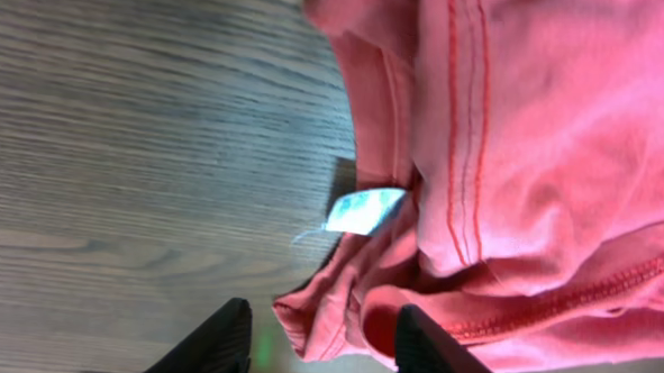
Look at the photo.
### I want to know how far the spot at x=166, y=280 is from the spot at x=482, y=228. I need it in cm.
approximately 16.8 cm

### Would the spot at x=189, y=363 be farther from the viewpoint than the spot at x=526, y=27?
no

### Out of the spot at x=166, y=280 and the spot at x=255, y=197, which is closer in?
the spot at x=255, y=197

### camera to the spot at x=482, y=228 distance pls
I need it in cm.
approximately 13.0 cm

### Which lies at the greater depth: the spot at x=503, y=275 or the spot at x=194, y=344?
the spot at x=503, y=275

